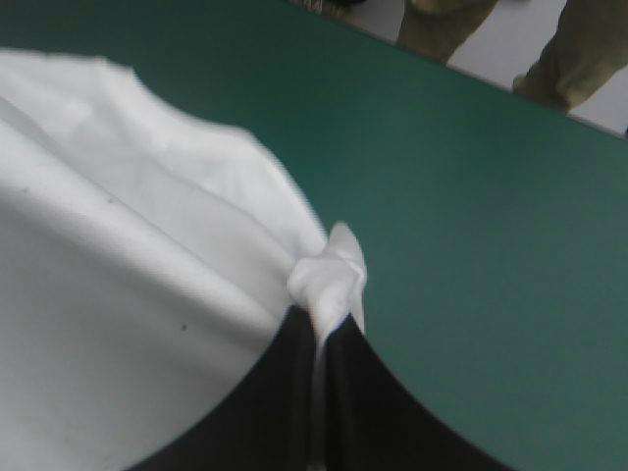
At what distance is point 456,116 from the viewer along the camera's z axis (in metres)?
0.44

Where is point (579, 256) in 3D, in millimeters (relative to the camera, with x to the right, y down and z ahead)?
(212, 35, 389)

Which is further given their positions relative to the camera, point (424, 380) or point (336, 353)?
point (424, 380)

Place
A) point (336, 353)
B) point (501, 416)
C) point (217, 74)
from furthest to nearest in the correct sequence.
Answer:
point (217, 74)
point (501, 416)
point (336, 353)

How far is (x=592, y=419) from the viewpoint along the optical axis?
1.134 feet

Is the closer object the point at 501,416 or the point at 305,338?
the point at 305,338

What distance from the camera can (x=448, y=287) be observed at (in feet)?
1.26

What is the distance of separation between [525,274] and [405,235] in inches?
3.83

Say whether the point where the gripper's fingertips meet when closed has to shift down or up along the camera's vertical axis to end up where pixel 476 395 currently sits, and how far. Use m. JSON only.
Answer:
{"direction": "down", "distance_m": 0.101}

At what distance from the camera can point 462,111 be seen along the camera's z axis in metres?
0.44

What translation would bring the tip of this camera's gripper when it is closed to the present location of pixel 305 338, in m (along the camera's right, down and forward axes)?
(-0.003, -0.006, -0.023)

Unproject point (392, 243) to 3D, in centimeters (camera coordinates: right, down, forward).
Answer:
(6.5, 2.6, 39.8)

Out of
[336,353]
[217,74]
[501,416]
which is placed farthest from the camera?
[217,74]

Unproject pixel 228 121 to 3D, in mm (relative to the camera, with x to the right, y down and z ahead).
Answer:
(-78, -84, 447)

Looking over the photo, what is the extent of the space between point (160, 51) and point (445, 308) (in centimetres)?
35.8

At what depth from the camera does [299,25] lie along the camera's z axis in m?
0.49

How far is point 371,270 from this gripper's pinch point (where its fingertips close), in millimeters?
273

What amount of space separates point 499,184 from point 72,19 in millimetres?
447

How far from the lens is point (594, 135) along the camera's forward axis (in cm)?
42.7

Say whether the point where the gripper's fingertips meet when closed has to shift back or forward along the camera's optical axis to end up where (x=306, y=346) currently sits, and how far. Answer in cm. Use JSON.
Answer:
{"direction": "back", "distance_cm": 2.6}

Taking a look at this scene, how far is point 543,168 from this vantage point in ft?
1.37

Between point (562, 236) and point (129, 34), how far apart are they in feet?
1.45

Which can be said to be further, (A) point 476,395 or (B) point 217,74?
(B) point 217,74

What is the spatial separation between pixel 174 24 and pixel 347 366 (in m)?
0.48

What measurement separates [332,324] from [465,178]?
0.34 metres

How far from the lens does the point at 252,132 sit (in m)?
0.44

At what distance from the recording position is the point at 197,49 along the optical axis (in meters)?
0.48
